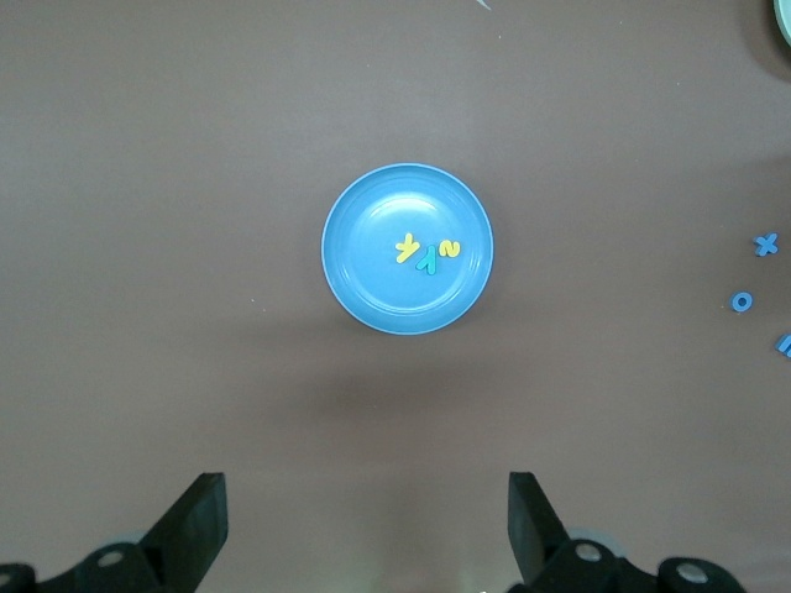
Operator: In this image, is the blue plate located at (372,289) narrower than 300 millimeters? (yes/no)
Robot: Yes
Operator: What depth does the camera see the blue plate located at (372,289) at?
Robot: 0.577 meters
